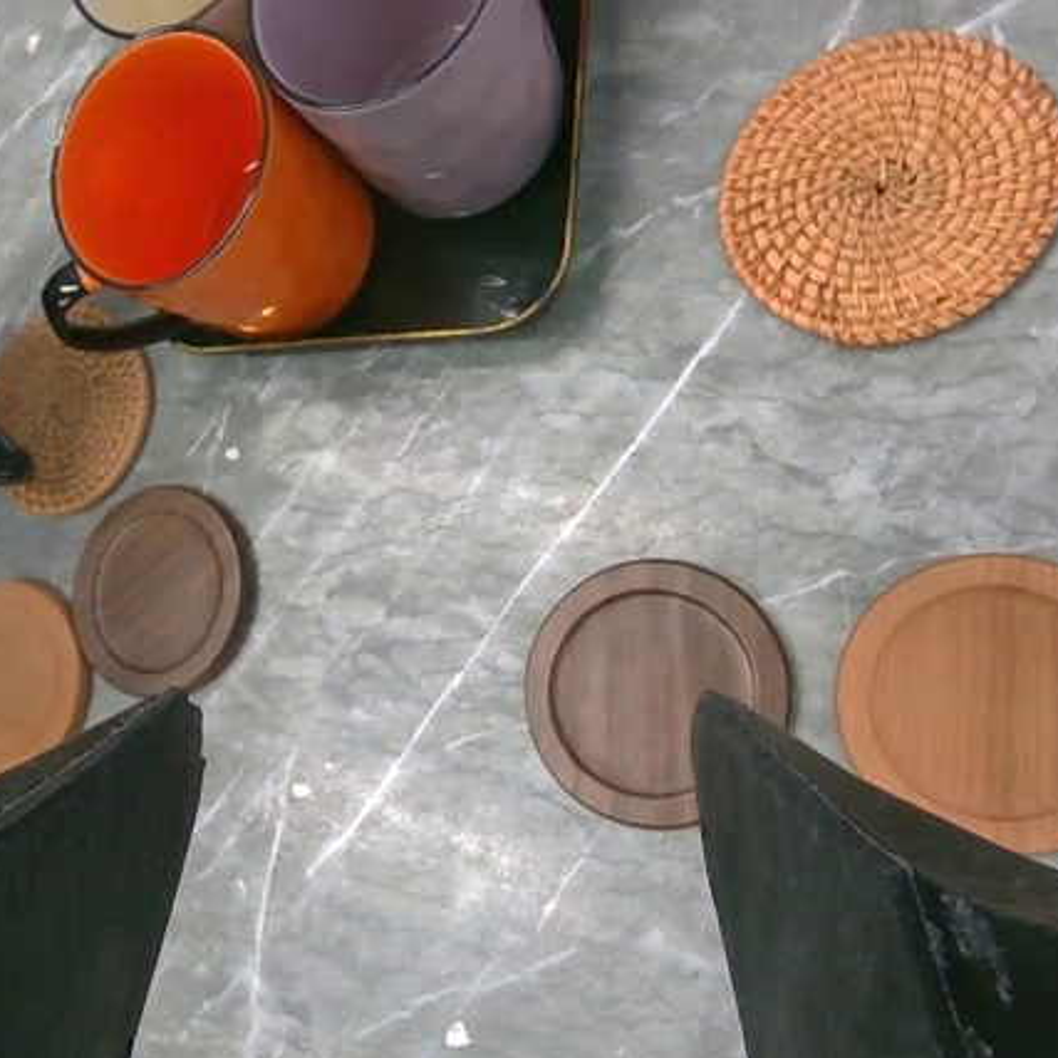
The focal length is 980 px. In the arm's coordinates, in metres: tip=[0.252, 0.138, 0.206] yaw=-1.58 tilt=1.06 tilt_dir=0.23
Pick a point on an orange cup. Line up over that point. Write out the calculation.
Orange cup: pixel (204, 204)
Going straight down, the gripper lands at: (695, 720)
Error right in the image ≈ -0.175 m
Error up in the image ≈ 0.198 m
Image right, in the arm's axes = (cos(yaw), sin(yaw)) = (cos(-1.58), sin(-1.58)) = (-0.009, -1.000)
Image up, in the arm's axes = (-sin(yaw), cos(yaw)) = (1.000, -0.009)
Move = error right · image right + error up · image up = -0.175 · (-0.009, -1.000) + 0.198 · (1.000, -0.009) = (0.200, 0.173) m
Goal = tip + move = (0.252, 0.138) + (0.200, 0.173) = (0.452, 0.311) m
Length of the move = √(0.200² + 0.173²) = 0.264 m
Lined up before the move (within 0.02 m)? 0.264 ≥ 0.02, so no
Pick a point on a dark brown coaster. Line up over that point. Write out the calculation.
Dark brown coaster: pixel (159, 576)
Going straight down, the gripper lands at: (695, 720)
Error right in the image ≈ -0.220 m
Error up in the image ≈ 0.060 m
Image right, in the arm's axes = (cos(yaw), sin(yaw)) = (cos(-1.58), sin(-1.58)) = (-0.009, -1.000)
Image up, in the arm's axes = (-sin(yaw), cos(yaw)) = (1.000, -0.009)
Move = error right · image right + error up · image up = -0.220 · (-0.009, -1.000) + 0.060 · (1.000, -0.009) = (0.062, 0.219) m
Goal = tip + move = (0.252, 0.138) + (0.062, 0.219) = (0.314, 0.357) m
Length of the move = √(0.062² + 0.219²) = 0.228 m
Lined up before the move (within 0.02 m)? 0.228 ≥ 0.02, so no
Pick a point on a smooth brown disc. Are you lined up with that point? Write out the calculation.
Smooth brown disc: pixel (1002, 692)
Going straight down, the gripper lands at: (695, 720)
Error right in the image ≈ 0.092 m
Error up in the image ≈ 0.008 m
Image right, in the arm's axes = (cos(yaw), sin(yaw)) = (cos(-1.58), sin(-1.58)) = (-0.009, -1.000)
Image up, in the arm's axes = (-sin(yaw), cos(yaw)) = (1.000, -0.009)
Move = error right · image right + error up · image up = 0.092 · (-0.009, -1.000) + 0.008 · (1.000, -0.009) = (0.007, -0.092) m
Goal = tip + move = (0.252, 0.138) + (0.007, -0.092) = (0.259, 0.046) m
Length of the move = √(0.007² + (-0.092)²) = 0.092 m
Lined up (within 0.02 m)? 0.092 ≥ 0.02, so no
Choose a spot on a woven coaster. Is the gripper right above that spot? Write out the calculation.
Woven coaster: pixel (898, 184)
Going straight down, the gripper lands at: (695, 720)
Error right in the image ≈ 0.072 m
Error up in the image ≈ 0.174 m
Image right, in the arm's axes = (cos(yaw), sin(yaw)) = (cos(-1.58), sin(-1.58)) = (-0.009, -1.000)
Image up, in the arm's axes = (-sin(yaw), cos(yaw)) = (1.000, -0.009)
Move = error right · image right + error up · image up = 0.072 · (-0.009, -1.000) + 0.174 · (1.000, -0.009) = (0.173, -0.074) m
Goal = tip + move = (0.252, 0.138) + (0.173, -0.074) = (0.425, 0.064) m
Length of the move = √(0.173² + (-0.074)²) = 0.188 m
Lined up (within 0.02 m)? 0.188 ≥ 0.02, so no
